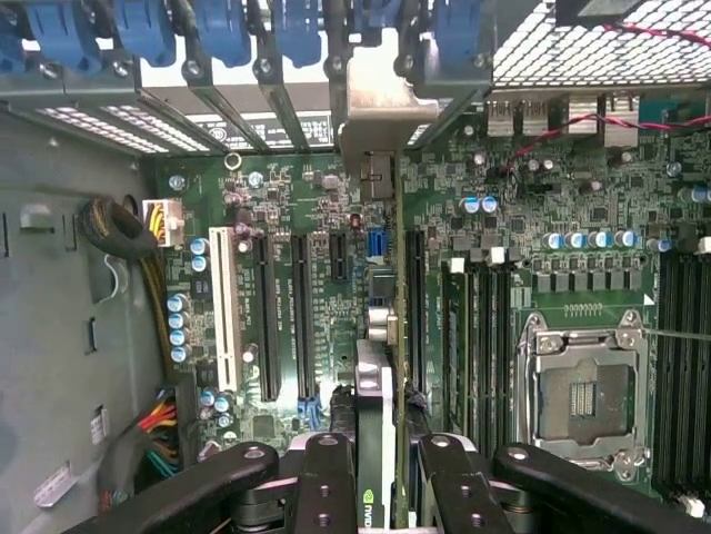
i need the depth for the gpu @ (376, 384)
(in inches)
5.3 inches.
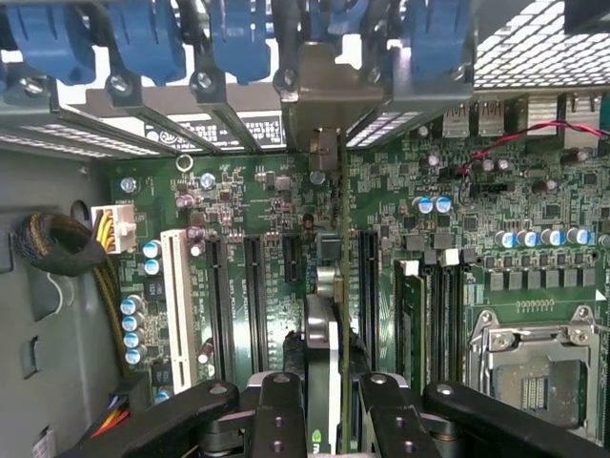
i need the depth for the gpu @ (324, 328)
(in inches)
5.2 inches.
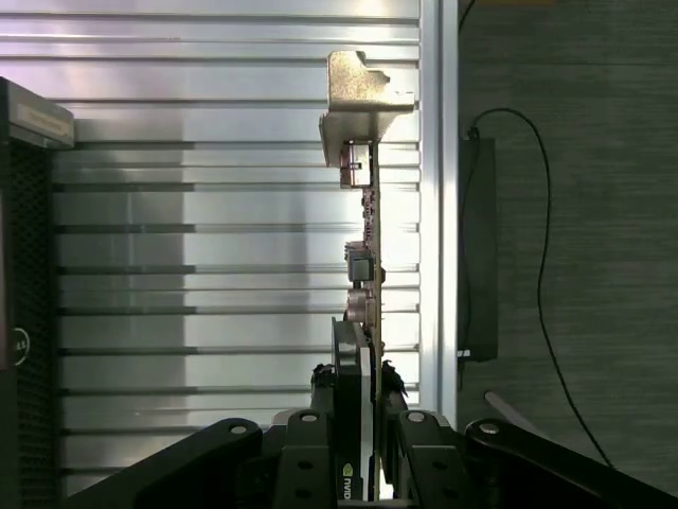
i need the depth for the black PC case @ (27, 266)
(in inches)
14.4 inches.
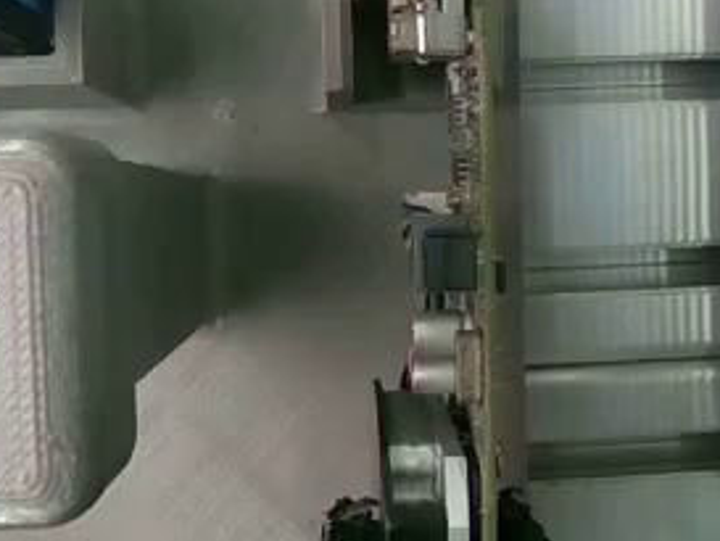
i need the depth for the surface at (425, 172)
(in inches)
8.3 inches.
